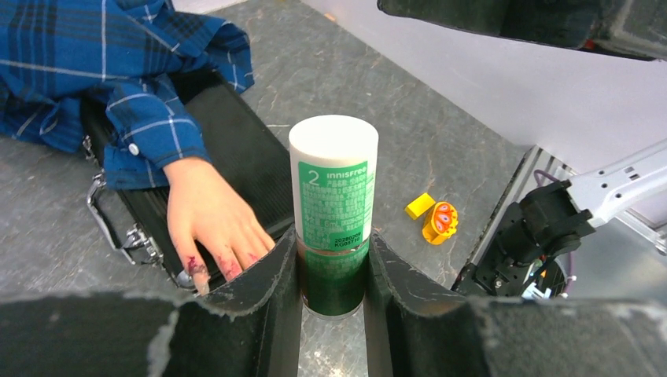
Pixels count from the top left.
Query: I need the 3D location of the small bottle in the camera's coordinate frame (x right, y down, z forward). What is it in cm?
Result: (-0.2, -1.3, 8.6)
